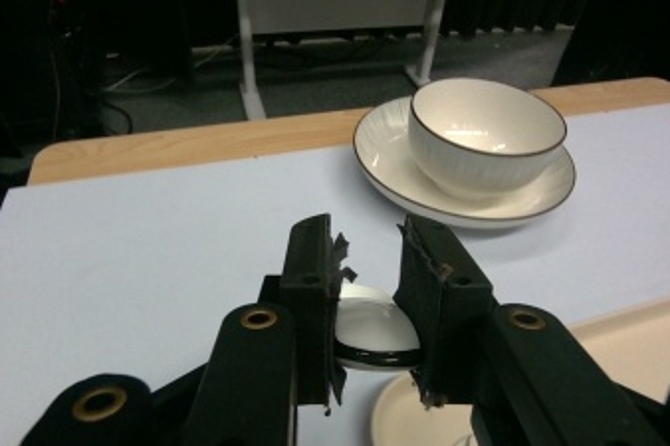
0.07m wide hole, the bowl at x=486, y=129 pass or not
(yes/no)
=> no
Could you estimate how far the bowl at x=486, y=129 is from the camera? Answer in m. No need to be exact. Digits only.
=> 0.37
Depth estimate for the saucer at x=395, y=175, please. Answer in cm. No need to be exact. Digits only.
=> 36
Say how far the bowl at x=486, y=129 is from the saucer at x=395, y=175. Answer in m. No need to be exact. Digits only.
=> 0.09
